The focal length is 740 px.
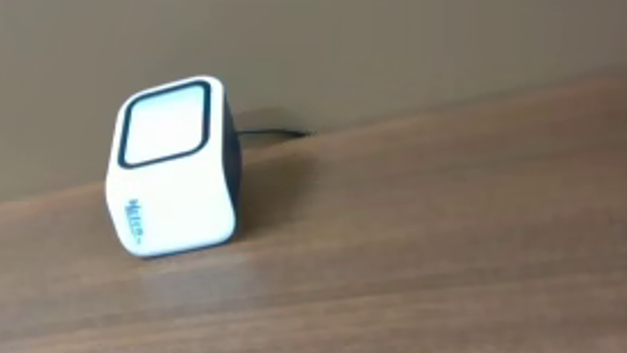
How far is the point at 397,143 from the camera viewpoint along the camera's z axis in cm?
59.4

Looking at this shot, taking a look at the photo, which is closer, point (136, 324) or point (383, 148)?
point (136, 324)

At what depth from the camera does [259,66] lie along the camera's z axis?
0.620m

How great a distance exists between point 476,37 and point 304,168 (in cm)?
16.5

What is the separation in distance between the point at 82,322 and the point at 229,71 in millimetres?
252

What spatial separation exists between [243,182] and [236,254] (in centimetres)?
11.3

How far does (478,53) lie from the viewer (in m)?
0.606

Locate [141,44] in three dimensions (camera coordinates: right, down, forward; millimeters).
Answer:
(-147, -113, 614)

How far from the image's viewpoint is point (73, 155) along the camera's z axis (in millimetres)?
670

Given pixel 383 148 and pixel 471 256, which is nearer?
pixel 471 256

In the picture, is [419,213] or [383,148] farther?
[383,148]

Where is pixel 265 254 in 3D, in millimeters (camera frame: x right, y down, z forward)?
(-33, 52, 498)

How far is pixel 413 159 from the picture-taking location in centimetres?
56.5

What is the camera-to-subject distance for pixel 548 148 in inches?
20.91

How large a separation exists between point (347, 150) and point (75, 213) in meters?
0.242

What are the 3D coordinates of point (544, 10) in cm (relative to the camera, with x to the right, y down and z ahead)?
(16.7, -12.4, 58.7)

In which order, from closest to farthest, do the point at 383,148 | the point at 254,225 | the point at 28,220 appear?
the point at 254,225
the point at 383,148
the point at 28,220

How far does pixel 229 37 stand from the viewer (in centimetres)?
60.8

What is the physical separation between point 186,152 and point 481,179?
19.8 cm

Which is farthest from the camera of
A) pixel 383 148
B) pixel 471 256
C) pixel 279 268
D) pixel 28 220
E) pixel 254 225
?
pixel 28 220

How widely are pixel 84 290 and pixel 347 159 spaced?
226 mm

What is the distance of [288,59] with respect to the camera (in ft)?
2.019

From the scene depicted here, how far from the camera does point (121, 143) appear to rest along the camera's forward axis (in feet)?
1.783
